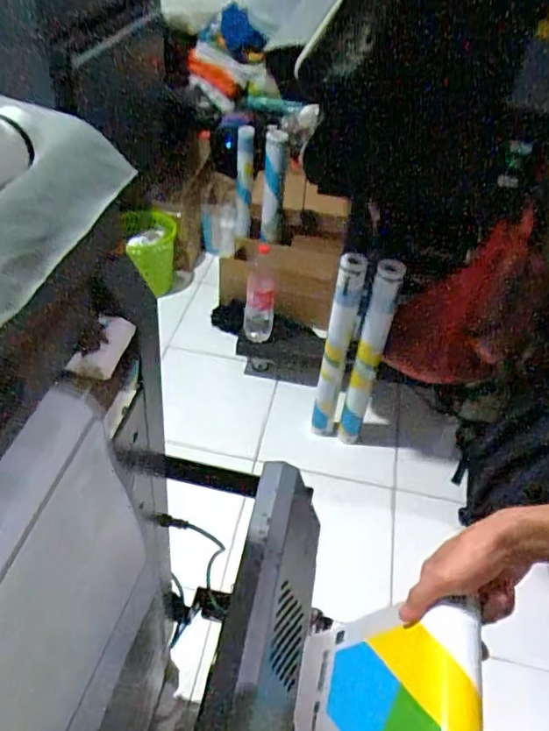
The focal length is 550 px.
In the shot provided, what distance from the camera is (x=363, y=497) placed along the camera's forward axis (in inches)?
58.00

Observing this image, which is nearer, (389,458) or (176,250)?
(389,458)

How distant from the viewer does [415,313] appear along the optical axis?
4.368 ft

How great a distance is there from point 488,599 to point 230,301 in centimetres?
127.8

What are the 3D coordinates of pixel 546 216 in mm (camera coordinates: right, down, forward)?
(561, -308, 1141)

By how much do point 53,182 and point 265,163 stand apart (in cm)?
145.5

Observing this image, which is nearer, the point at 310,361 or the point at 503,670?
the point at 503,670

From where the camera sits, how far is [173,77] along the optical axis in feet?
5.992

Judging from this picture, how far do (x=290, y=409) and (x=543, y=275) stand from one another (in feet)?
2.417

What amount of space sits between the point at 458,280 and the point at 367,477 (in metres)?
0.590

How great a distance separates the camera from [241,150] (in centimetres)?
164.4

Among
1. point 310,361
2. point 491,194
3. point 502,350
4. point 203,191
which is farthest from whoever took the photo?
point 203,191

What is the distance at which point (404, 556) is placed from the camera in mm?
1387

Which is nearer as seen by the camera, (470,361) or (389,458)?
(470,361)

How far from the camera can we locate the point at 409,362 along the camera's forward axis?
4.674 feet

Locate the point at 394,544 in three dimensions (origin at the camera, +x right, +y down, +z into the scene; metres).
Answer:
(0.303, 0.454, 1.402)

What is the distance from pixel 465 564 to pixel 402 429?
3.791ft

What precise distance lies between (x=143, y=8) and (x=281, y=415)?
1196 millimetres

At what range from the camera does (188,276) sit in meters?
2.024

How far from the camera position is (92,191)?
400 millimetres

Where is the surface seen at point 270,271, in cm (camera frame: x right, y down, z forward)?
(-1.1, -27.2, 159.7)

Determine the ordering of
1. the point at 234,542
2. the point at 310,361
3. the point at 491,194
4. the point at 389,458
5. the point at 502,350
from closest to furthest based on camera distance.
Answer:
the point at 234,542, the point at 491,194, the point at 502,350, the point at 389,458, the point at 310,361

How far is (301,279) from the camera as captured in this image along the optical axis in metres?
1.651
